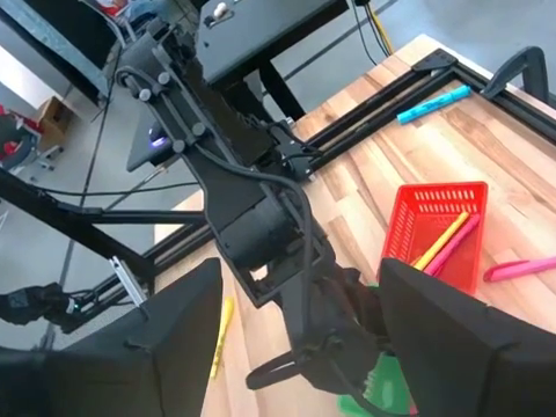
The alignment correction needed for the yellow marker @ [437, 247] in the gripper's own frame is 214 mm right and 164 mm down.
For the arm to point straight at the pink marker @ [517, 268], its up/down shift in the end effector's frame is 161 mm down.
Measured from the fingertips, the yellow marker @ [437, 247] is 444 mm away.
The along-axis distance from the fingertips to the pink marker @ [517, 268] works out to 290 mm.
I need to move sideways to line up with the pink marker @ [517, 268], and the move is 282 mm right.
